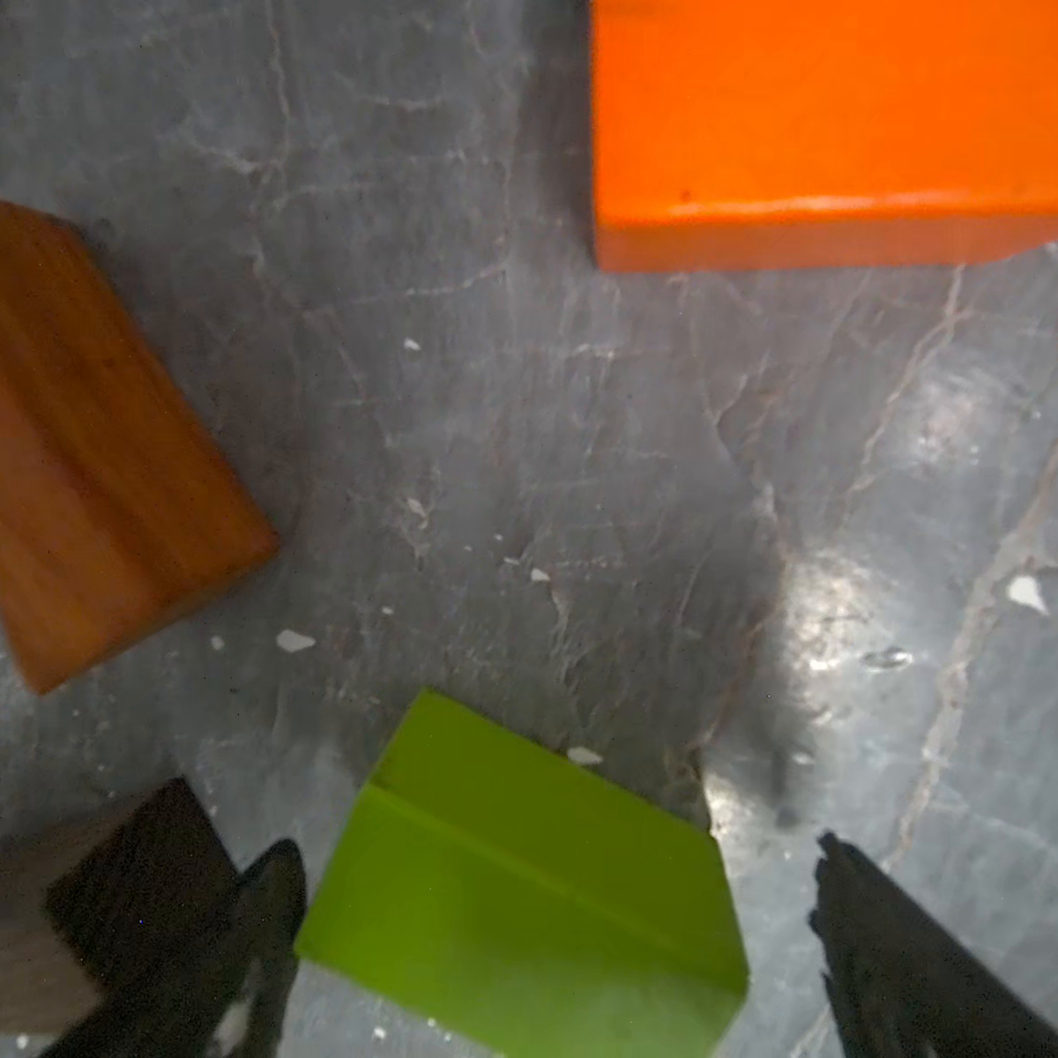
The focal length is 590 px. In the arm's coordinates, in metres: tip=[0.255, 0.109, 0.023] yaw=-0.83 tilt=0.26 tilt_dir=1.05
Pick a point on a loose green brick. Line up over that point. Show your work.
Loose green brick: at (517, 905)
Spot straight below the gripper: (576, 868)
Gap right in the picture ≈ -0.007 m
Gap up in the picture ≈ 0.003 m
Picture right, in the arm's axes = (cos(yaw), sin(yaw)) = (cos(-0.83), sin(-0.83)) = (0.675, -0.738)
Picture up, in the arm's axes = (-sin(yaw), cos(yaw)) = (0.738, 0.675)
Move = gap right × picture right + gap up × picture up = -0.007 × (0.675, -0.738) + 0.003 × (0.738, 0.675) = (-0.003, 0.007) m
Target = tip + move = (0.255, 0.109) + (-0.003, 0.007) = (0.252, 0.116) m
Length of the move = √((-0.003)² + 0.007²) = 0.008 m
Lined up before moving (within 0.02 m)? 0.008 < 0.02, so yes
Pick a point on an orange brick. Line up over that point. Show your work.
Orange brick: at (882, 130)
Spot straight below the gripper: (576, 868)
Gap right in the picture ≈ 0.033 m
Gap up in the picture ≈ 0.096 m
Picture right, in the arm's axes = (cos(yaw), sin(yaw)) = (cos(-0.83), sin(-0.83)) = (0.675, -0.738)
Picture up, in the arm's axes = (-sin(yaw), cos(yaw)) = (0.738, 0.675)
Move = gap right × picture right + gap up × picture up = 0.033 × (0.675, -0.738) + 0.096 × (0.738, 0.675) = (0.093, 0.040) m
Target = tip + move = (0.255, 0.109) + (0.093, 0.040) = (0.348, 0.149) m
Length of the move = √(0.093² + 0.040²) = 0.101 m
Lined up before moving (within 0.02 m)? 0.101 ≥ 0.02, so no
